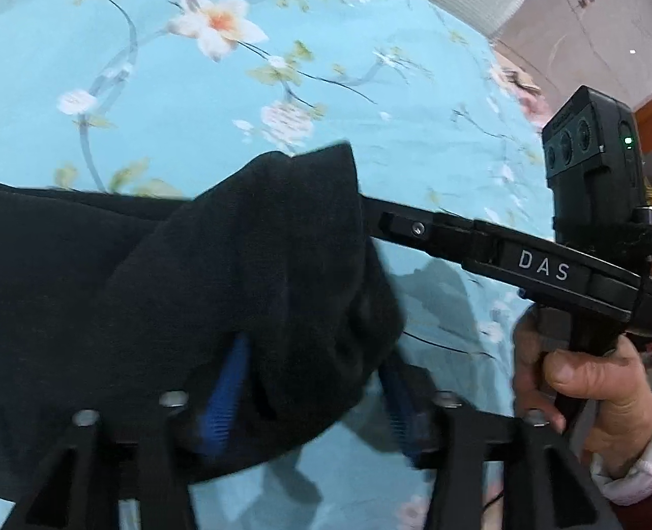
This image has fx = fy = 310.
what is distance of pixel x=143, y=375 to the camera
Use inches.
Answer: It's 4.9 inches away.
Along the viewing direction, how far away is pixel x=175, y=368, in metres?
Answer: Approximately 0.126 metres.
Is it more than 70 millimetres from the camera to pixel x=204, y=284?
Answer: Yes.
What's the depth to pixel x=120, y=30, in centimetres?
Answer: It's 18.5 centimetres away.
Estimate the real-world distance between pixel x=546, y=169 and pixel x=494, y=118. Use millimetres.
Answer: That's roughly 340 millimetres.
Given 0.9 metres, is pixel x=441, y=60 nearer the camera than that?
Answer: Yes.
